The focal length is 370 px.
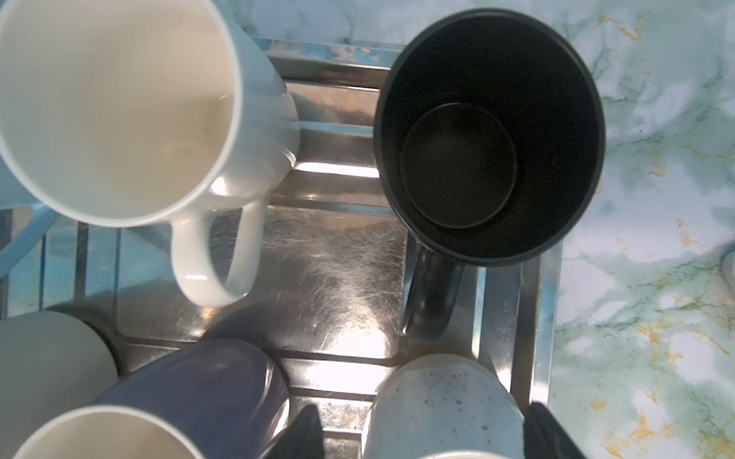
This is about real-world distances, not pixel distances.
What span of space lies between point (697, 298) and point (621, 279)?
1.92 inches

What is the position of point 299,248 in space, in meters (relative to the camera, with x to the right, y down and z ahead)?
(-0.039, 0.010, 0.230)

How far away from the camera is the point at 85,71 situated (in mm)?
150

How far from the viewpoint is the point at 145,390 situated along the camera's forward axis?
164 millimetres

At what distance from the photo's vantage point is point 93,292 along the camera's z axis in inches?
9.68

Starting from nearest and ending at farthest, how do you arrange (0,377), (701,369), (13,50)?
(13,50), (0,377), (701,369)

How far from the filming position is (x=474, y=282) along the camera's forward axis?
0.22 m

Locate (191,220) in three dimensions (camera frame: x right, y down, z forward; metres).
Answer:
(-0.062, -0.004, 0.142)

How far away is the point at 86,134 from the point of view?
0.15 metres

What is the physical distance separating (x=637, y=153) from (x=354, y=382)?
0.712ft

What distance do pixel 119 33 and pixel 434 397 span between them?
187mm

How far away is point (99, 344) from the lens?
0.771ft

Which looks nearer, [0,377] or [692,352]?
[0,377]

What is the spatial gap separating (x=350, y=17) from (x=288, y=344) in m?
0.19

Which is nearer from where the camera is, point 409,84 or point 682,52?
point 409,84

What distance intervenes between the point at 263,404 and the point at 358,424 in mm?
64

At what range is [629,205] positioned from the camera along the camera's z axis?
0.21m

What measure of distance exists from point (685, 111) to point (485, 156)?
12.8 centimetres

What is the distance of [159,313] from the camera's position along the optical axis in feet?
0.79

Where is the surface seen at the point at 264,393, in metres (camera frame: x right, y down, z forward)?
(-0.051, 0.078, 0.201)

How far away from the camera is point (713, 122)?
0.20 m

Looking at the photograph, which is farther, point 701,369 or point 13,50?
point 701,369

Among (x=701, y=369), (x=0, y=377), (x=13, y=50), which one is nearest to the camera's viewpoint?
(x=13, y=50)
